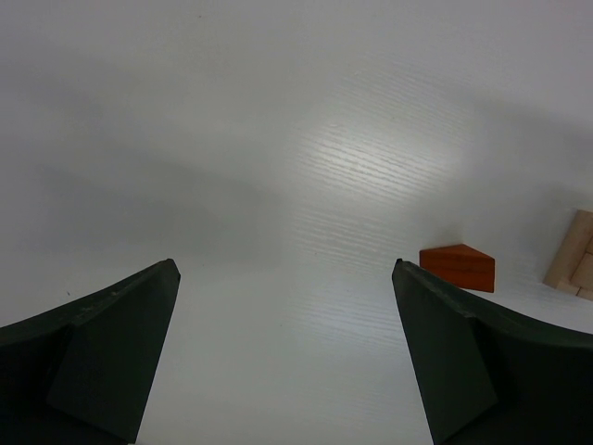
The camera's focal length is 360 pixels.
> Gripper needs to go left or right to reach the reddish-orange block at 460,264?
Right.
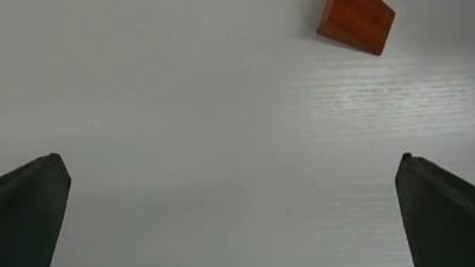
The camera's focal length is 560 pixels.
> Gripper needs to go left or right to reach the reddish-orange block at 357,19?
Right.
